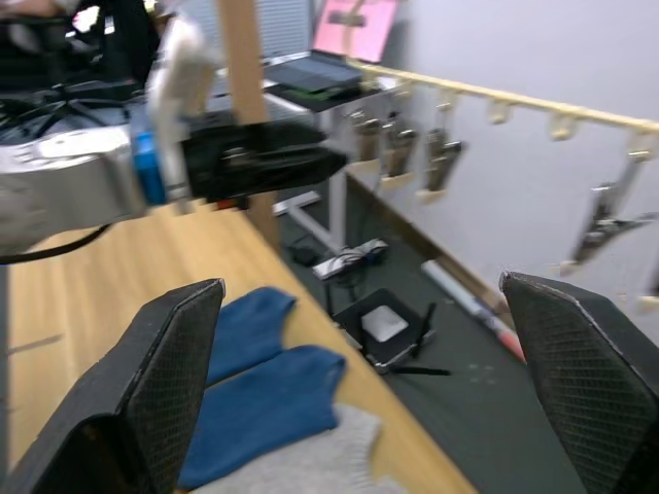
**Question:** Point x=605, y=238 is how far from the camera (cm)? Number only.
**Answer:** 23.7

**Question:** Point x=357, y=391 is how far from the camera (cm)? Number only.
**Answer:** 37.1

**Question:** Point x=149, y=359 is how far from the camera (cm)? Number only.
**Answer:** 6.6

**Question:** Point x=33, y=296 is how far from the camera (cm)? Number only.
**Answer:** 50.2

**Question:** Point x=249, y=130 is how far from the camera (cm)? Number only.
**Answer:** 26.0

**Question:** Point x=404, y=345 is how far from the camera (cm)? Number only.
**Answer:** 108.7

